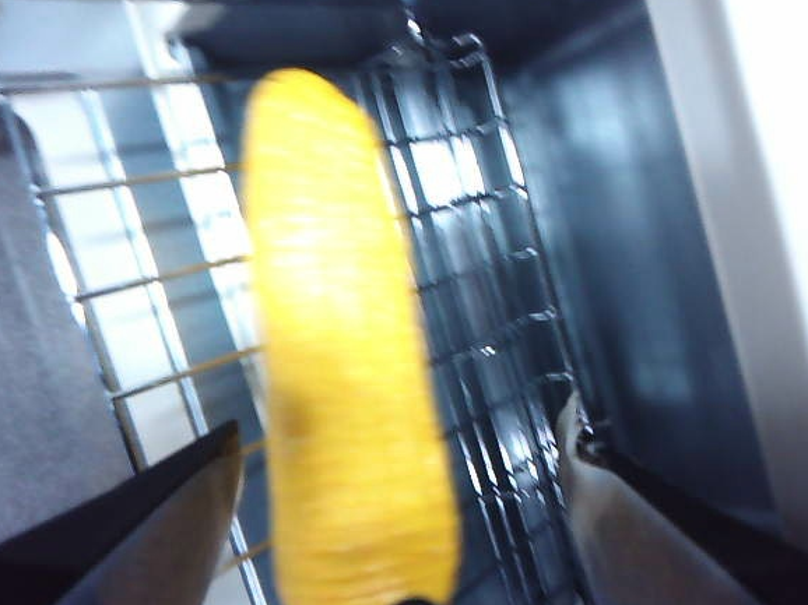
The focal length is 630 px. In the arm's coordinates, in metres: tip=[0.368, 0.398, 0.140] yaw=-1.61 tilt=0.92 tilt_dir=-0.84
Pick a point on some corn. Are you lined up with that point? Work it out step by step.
Corn: at (344, 445)
Going straight down, the gripper lands at: (404, 438)
Gap right in the picture ~ 0.000 m
Gap up in the picture ~ -0.001 m
Picture right, in the arm's axes = (cos(yaw), sin(yaw)) = (cos(-1.61), sin(-1.61)) = (-0.039, -0.999)
Picture up, in the arm's axes = (-sin(yaw), cos(yaw)) = (0.999, -0.039)
Move = gap right * picture right + gap up * picture up = 0.000 * (-0.039, -0.999) + (-0.001) * (0.999, -0.039) = (-0.001, 0.000) m
New position = tip + move = (0.368, 0.398) + (-0.001, 0.000) = (0.367, 0.398) m
Length of the move = sqrt((-0.001)**2 + 0.000**2) = 0.001 m
Lined up (within 0.02 m)? 0.001 < 0.02, so yes
